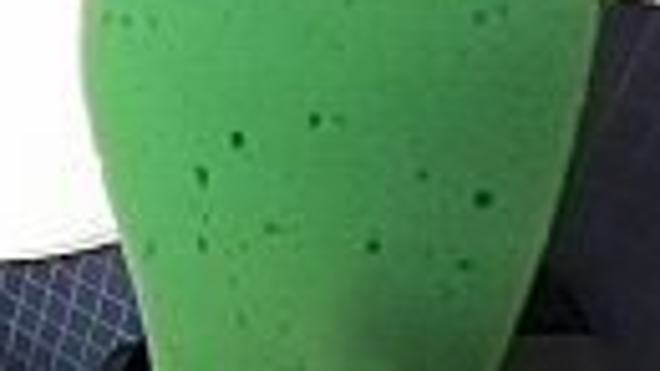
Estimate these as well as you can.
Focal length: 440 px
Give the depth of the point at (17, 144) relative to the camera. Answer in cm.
The camera is 15.6 centimeters from the point at (17, 144).

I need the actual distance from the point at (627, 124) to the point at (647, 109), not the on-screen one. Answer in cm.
About 2.8 centimeters, straight-line.

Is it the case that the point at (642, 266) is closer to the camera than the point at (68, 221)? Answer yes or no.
no

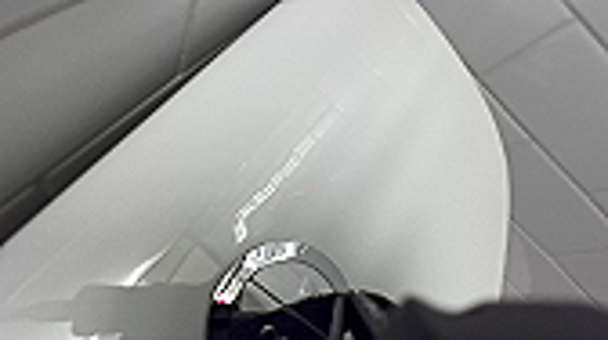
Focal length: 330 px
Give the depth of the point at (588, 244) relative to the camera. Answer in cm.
The camera is 35.7 centimeters from the point at (588, 244).

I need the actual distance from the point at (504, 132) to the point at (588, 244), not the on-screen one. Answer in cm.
About 16.3 centimeters, straight-line.

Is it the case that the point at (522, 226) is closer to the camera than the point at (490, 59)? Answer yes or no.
no

